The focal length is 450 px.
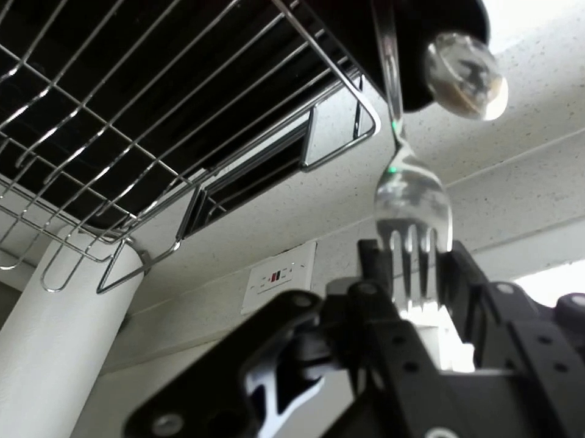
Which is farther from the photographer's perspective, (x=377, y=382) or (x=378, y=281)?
(x=378, y=281)

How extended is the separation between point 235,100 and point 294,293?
10.62 inches

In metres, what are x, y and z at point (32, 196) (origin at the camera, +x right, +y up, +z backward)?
(-0.282, 0.024, -0.513)

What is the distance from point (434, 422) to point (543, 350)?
0.116ft

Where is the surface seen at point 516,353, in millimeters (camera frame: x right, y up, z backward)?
(46, -28, -88)

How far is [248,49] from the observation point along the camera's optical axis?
33.0 cm

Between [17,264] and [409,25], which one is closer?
[409,25]

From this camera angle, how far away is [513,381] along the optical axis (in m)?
0.087

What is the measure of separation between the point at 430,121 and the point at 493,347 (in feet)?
1.260

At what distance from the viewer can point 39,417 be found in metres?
0.537

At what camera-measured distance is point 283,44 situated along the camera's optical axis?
325mm

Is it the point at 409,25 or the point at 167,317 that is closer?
the point at 409,25

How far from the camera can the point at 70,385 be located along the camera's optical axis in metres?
0.578

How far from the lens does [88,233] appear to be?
528 mm

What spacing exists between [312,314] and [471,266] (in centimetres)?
5.8

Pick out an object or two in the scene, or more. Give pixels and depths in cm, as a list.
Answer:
- wall outlet [280,277]: 61.7 cm
- white roll [50,341]: 57.4 cm
- fork [413,195]: 16.1 cm

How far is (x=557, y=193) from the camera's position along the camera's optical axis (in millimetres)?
406

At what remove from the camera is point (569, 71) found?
387mm
